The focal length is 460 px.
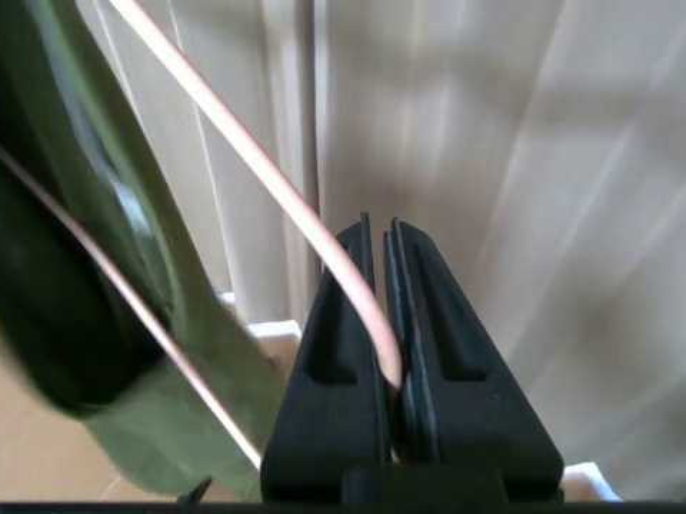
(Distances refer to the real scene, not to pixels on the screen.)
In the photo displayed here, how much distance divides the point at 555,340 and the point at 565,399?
212mm

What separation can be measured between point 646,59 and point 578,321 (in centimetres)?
43.1

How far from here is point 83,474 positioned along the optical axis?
106.9 centimetres

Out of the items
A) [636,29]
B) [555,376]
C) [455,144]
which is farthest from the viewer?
[555,376]

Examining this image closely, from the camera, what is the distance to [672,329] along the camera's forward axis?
0.666 metres

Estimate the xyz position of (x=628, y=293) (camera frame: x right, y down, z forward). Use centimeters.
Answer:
(40.3, 5.1, 64.8)

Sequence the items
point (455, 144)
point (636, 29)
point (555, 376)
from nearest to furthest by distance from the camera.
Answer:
point (636, 29) → point (455, 144) → point (555, 376)

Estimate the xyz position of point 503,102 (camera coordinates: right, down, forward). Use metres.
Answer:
(0.174, -0.168, 0.500)

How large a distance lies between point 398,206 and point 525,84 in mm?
252

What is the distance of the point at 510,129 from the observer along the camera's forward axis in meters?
0.523

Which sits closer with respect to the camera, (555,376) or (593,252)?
(593,252)

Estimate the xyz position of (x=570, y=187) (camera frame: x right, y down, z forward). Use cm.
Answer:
(27.5, -8.4, 55.6)

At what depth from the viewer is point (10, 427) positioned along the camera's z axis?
1.131 meters

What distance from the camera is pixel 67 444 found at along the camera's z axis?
1.107 metres

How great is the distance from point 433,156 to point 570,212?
0.615 ft

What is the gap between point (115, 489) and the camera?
1.053m

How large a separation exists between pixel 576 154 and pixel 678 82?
0.383ft

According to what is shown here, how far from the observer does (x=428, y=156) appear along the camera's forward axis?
0.588 meters

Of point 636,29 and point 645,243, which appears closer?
point 636,29

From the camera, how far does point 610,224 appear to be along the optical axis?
1.880ft

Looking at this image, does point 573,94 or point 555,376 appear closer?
point 573,94

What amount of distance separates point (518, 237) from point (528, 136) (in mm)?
171

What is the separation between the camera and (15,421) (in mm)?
1140
